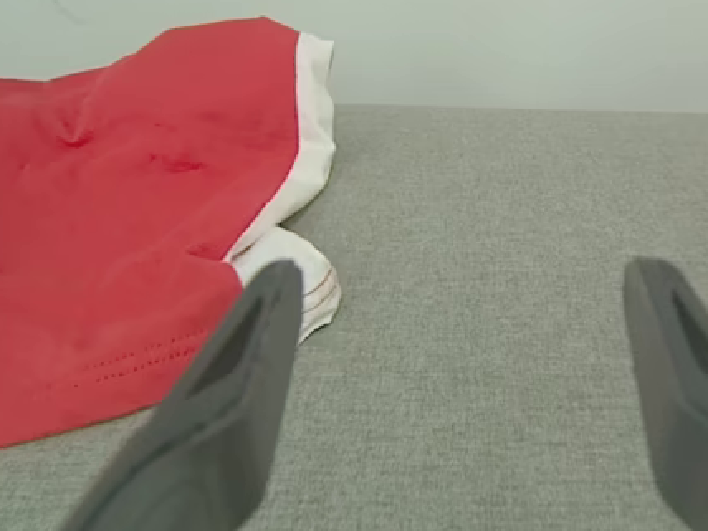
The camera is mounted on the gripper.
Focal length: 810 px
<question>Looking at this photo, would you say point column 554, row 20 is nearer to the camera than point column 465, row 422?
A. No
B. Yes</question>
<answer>A. No</answer>
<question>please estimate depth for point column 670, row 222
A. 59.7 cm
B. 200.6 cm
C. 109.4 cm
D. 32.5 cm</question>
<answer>D. 32.5 cm</answer>
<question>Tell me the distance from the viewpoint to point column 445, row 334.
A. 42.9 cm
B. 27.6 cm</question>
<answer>B. 27.6 cm</answer>
